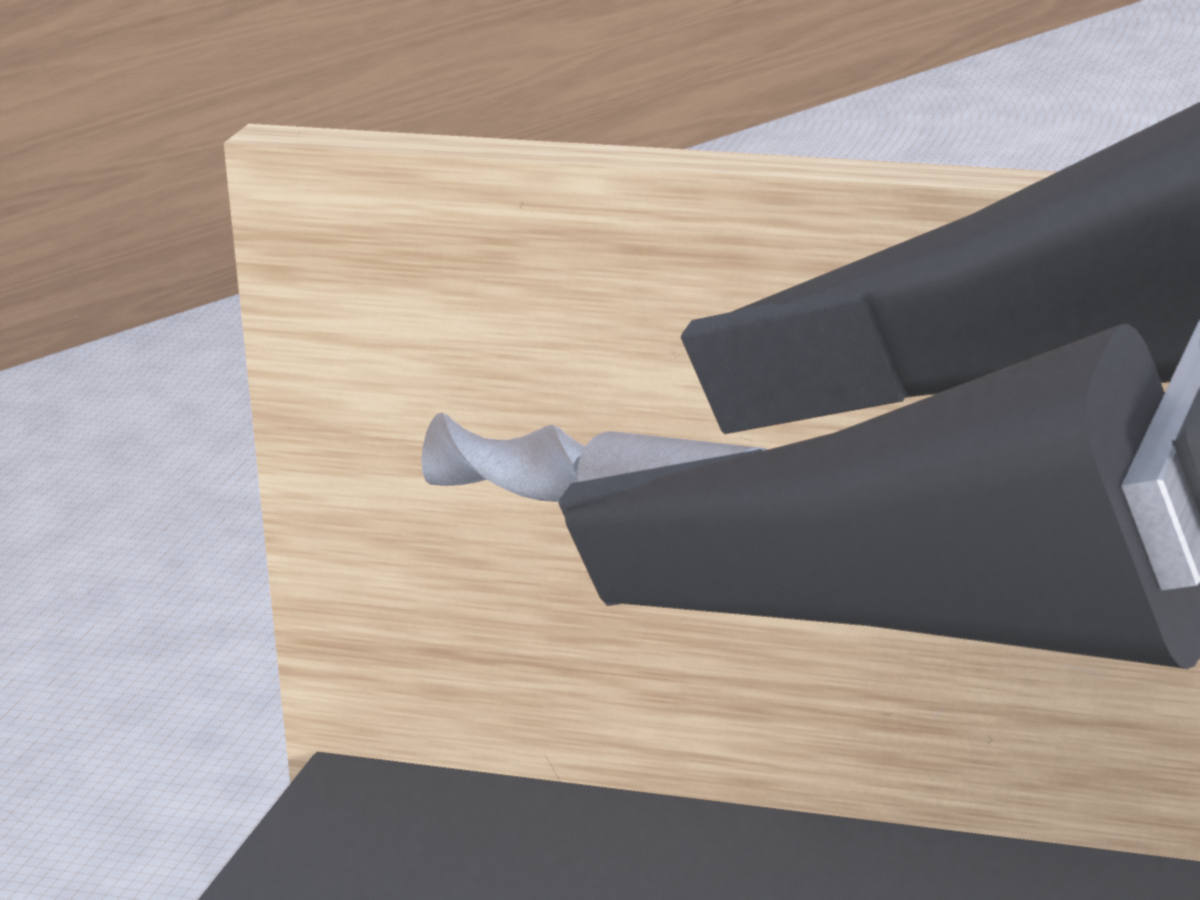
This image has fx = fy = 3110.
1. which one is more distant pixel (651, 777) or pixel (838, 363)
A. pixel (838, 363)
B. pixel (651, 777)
B. pixel (651, 777)
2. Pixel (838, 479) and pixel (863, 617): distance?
22 mm
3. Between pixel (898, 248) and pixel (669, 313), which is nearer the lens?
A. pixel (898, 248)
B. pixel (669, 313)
A. pixel (898, 248)
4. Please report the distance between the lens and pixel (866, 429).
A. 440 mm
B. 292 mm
A. 440 mm
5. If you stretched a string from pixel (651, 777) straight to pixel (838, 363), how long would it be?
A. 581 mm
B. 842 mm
A. 581 mm
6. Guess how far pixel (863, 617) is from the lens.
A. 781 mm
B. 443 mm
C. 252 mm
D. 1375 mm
B. 443 mm
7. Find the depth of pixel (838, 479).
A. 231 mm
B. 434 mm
B. 434 mm
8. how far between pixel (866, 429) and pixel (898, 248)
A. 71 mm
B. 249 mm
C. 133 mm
A. 71 mm
